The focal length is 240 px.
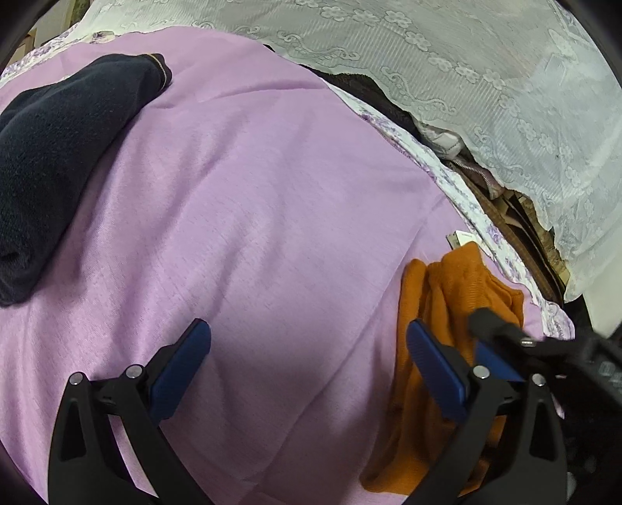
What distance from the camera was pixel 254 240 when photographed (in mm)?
143

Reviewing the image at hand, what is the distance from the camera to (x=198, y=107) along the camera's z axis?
17.2 centimetres

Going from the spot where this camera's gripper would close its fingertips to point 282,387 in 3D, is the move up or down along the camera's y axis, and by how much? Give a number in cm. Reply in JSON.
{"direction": "down", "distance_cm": 3.2}

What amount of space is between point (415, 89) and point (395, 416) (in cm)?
52.7

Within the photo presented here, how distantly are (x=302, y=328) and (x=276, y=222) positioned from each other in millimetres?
72

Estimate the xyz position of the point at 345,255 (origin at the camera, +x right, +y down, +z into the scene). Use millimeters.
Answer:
(27, 1, 171)

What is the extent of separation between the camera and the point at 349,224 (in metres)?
0.190

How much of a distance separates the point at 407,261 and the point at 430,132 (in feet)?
1.222

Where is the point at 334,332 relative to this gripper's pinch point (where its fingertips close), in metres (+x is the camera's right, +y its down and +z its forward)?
(0.016, 0.012, 0.004)

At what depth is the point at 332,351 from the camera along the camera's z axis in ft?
0.418

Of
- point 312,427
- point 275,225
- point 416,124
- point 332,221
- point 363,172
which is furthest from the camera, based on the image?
point 416,124

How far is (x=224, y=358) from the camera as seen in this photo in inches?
4.00

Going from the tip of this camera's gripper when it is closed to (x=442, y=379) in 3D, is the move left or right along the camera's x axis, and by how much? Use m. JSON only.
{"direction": "right", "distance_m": 0.049}

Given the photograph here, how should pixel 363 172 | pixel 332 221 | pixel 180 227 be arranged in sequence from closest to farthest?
1. pixel 180 227
2. pixel 332 221
3. pixel 363 172

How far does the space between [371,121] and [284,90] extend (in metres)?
0.140

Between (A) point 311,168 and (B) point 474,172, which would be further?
(B) point 474,172

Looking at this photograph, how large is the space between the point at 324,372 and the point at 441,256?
18.8cm

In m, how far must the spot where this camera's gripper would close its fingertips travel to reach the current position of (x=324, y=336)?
0.016

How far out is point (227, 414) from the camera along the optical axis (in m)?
0.088

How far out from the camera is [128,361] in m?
0.078

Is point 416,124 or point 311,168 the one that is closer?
point 311,168

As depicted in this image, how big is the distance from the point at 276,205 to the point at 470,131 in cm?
46.4

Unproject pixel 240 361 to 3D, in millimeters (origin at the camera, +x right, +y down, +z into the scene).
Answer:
(-33, 52, 104)

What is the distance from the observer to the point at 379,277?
0.173 meters

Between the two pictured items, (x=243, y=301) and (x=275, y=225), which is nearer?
(x=243, y=301)

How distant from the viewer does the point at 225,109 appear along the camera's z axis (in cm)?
18.7

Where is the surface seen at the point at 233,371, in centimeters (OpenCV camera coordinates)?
(-3.6, 5.6, 10.0)
